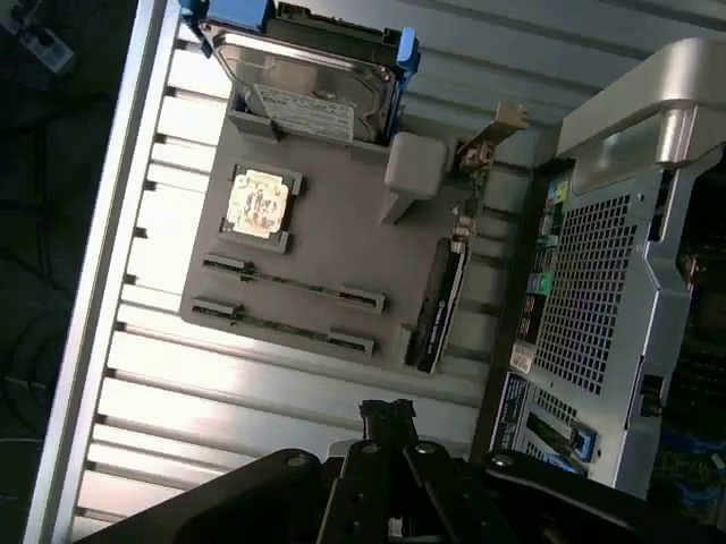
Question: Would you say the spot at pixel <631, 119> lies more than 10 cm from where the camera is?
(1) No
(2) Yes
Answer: 2

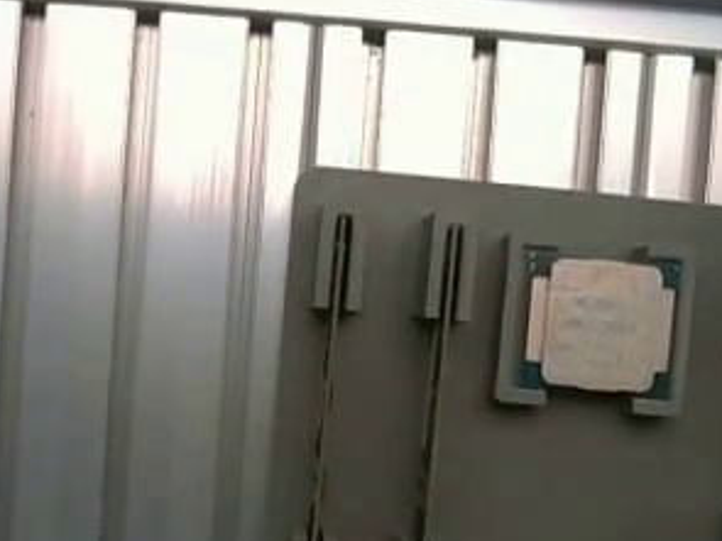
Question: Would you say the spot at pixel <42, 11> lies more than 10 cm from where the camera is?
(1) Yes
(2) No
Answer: 1

